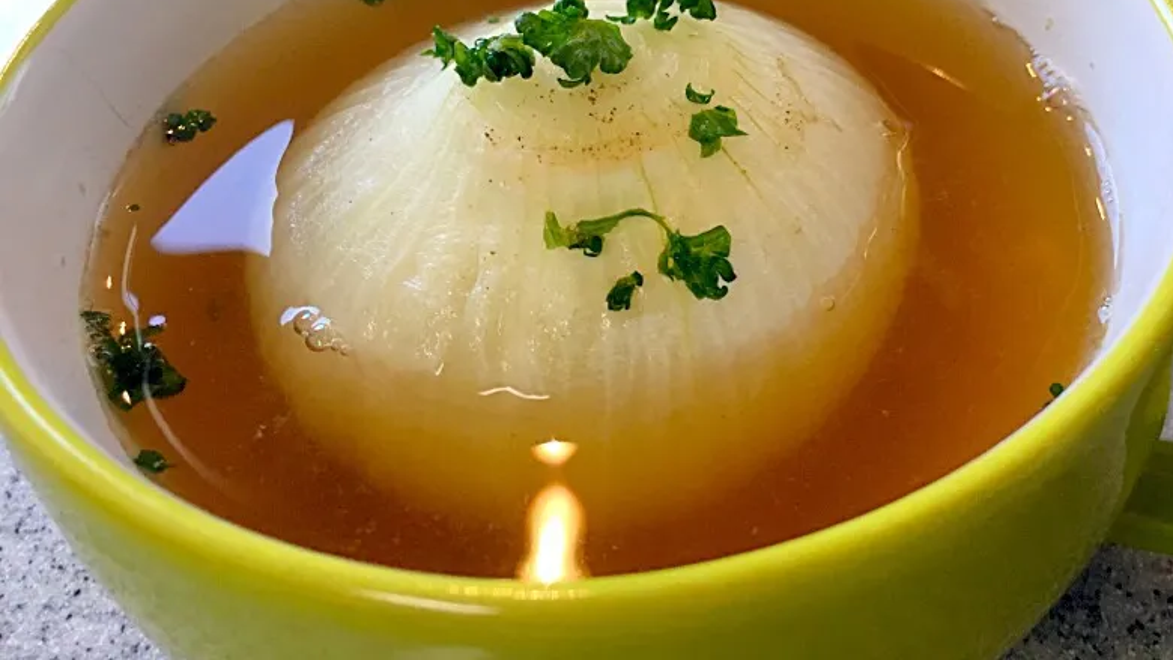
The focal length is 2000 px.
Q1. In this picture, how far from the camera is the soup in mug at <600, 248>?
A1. Approx. 18.6cm.

